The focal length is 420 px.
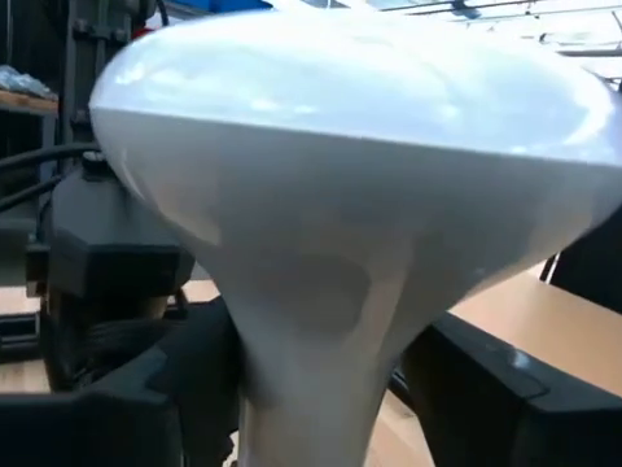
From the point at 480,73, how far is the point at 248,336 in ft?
0.199

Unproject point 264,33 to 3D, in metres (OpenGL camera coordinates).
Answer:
(-0.007, 0.031, -0.064)

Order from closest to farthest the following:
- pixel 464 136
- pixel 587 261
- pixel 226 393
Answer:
pixel 464 136 → pixel 226 393 → pixel 587 261

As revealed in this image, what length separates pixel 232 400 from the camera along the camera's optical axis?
86mm

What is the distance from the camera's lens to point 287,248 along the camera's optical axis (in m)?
0.065

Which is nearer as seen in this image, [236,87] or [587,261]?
[236,87]

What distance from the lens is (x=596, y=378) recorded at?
2.284 ft

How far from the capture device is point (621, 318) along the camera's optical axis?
1.015 m

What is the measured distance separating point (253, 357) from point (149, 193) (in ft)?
0.130

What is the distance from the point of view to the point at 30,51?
8.574 feet

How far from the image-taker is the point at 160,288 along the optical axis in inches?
7.29

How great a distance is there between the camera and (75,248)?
173mm

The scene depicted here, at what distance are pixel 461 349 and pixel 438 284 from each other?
0.015 meters

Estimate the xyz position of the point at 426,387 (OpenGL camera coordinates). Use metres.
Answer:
(0.024, -0.032, -0.088)

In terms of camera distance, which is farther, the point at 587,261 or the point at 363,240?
the point at 587,261

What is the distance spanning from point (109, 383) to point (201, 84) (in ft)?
0.150

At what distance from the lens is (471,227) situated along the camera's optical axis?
0.206 feet
